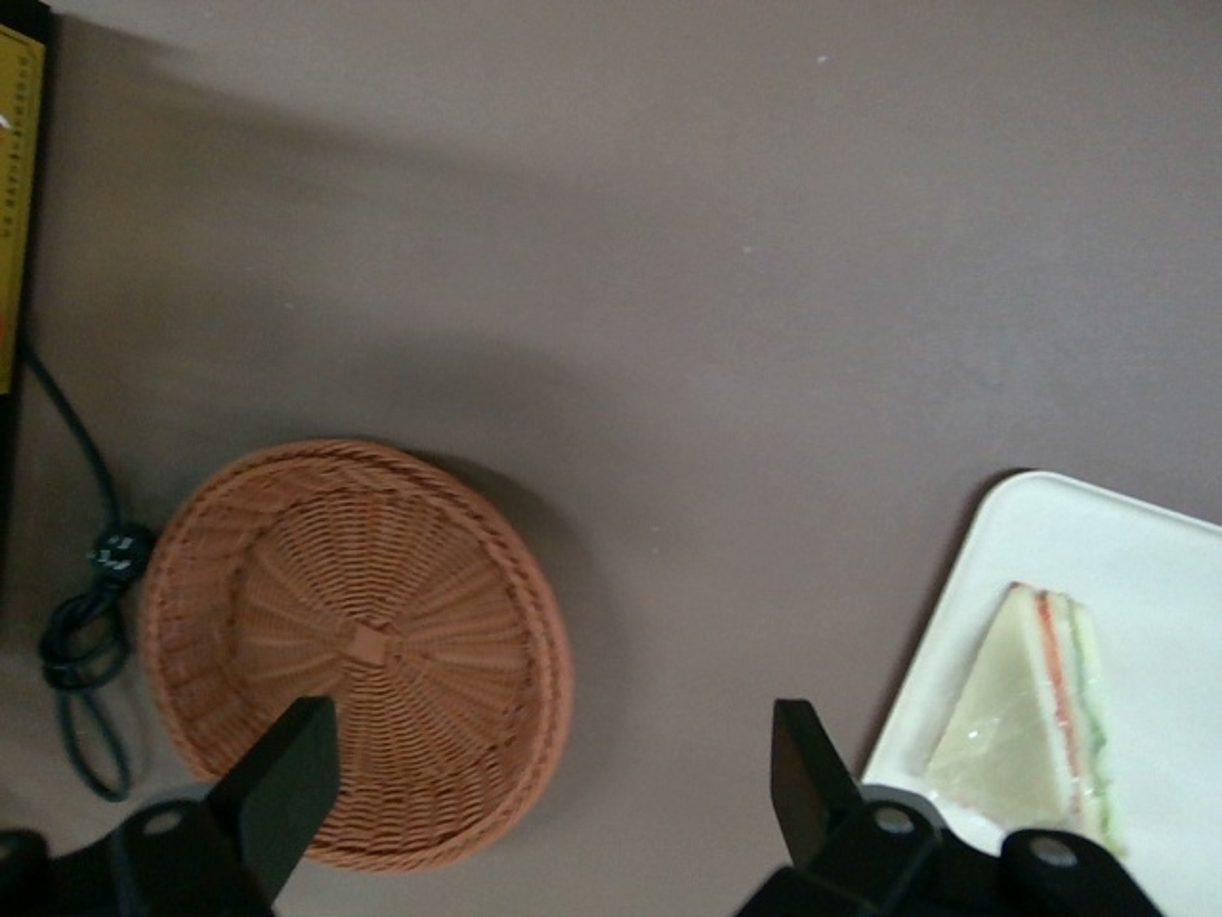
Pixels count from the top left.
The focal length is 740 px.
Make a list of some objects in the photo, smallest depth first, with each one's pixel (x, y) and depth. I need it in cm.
white square plate: [1150, 575], 44.3 cm
wrapped triangle sandwich: [1024, 742], 47.0 cm
brown wicker basket: [363, 575], 50.3 cm
black coiled cable: [84, 644], 55.9 cm

